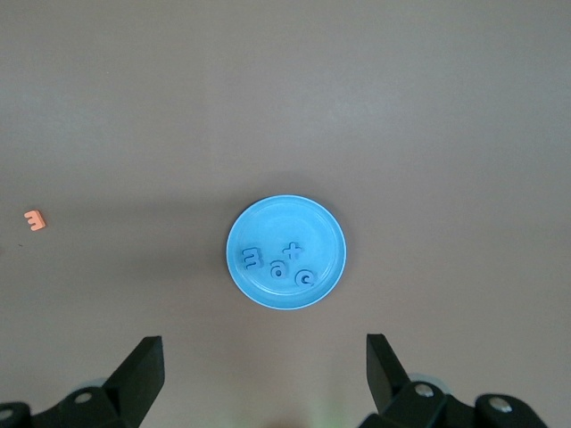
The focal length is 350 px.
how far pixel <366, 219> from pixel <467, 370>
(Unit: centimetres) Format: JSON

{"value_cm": 35.4}

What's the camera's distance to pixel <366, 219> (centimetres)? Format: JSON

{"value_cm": 58.3}

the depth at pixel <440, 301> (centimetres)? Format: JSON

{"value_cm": 61.3}

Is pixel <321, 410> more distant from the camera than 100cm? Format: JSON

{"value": false}

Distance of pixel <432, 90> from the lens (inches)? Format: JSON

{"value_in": 21.4}

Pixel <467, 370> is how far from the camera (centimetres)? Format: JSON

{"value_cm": 64.2}

